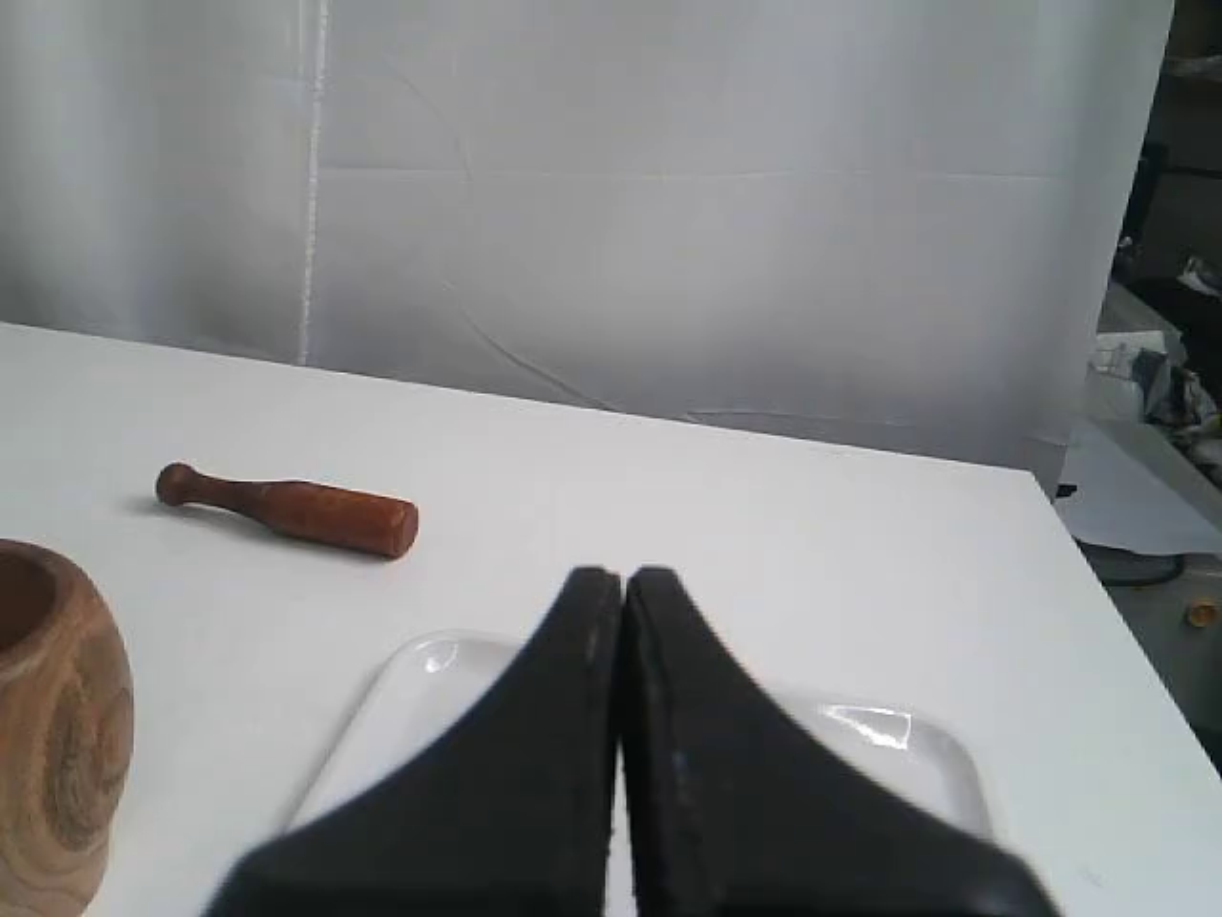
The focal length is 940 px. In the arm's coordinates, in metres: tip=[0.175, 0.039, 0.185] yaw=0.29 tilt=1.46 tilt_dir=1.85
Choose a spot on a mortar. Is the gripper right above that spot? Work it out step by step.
Mortar: at (48, 726)
Spot straight below the gripper: below the picture
Offset right in the picture: about -0.140 m
Offset up in the picture: about 0.100 m
Picture right, in the arm's axes = (cos(yaw), sin(yaw)) = (cos(0.29), sin(0.29)) = (0.958, 0.286)
Picture up, in the arm's axes = (-sin(yaw), cos(yaw)) = (-0.286, 0.958)
Move = offset right * picture right + offset up * picture up = -0.140 * (0.958, 0.286) + 0.100 * (-0.286, 0.958) = (-0.163, 0.056) m
Goal = tip + move = (0.175, 0.039) + (-0.163, 0.056) = (0.012, 0.095) m
Distance to move = sqrt((-0.163)^2 + 0.056^2) = 0.172 m
Lined up (within 0.02 m)? 0.172 >= 0.02, so no
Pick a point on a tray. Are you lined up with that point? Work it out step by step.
Tray: at (430, 677)
Spot straight below the gripper: below the picture
Offset right in the picture: about -0.059 m
Offset up in the picture: about 0.240 m
Picture right, in the arm's axes = (cos(yaw), sin(yaw)) = (cos(0.29), sin(0.29)) = (0.958, 0.286)
Picture up, in the arm's axes = (-sin(yaw), cos(yaw)) = (-0.286, 0.958)
Move = offset right * picture right + offset up * picture up = -0.059 * (0.958, 0.286) + 0.240 * (-0.286, 0.958) = (-0.125, 0.213) m
Goal = tip + move = (0.175, 0.039) + (-0.125, 0.213) = (0.050, 0.252) m
Distance to move = sqrt((-0.125)^2 + 0.213^2) = 0.247 m
Lined up (within 0.02 m)? 0.247 >= 0.02, so no
